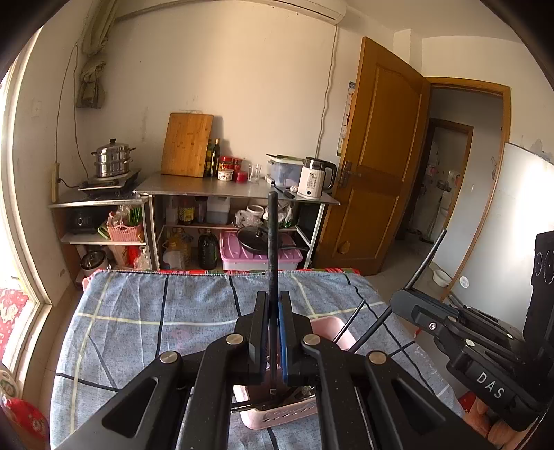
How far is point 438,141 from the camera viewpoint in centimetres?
233.6

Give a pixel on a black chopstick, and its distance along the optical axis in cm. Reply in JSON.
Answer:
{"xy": [273, 242], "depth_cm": 10.7}

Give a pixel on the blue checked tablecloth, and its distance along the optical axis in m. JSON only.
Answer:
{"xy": [155, 312], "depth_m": 0.379}

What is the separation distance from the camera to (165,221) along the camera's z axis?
1.361m

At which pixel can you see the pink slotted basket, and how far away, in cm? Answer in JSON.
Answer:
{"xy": [284, 412], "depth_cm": 20.2}

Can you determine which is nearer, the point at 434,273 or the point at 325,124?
the point at 325,124

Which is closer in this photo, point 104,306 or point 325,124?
point 104,306

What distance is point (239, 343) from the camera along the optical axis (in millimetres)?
77

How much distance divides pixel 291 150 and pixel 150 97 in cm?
113.3

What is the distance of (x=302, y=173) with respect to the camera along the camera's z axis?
1215mm

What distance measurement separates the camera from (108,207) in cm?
101.1

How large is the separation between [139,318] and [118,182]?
933mm

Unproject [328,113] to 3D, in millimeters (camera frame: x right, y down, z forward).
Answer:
(429, -1017, 1419)

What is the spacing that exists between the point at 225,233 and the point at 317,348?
1474mm

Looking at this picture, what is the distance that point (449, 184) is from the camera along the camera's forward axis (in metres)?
2.764

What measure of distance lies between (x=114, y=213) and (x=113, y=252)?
0.399 metres

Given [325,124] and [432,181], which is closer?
[325,124]

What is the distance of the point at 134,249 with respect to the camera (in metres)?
1.251

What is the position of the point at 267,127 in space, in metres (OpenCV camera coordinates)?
(-0.049, -0.823, 1.375)

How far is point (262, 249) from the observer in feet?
4.333
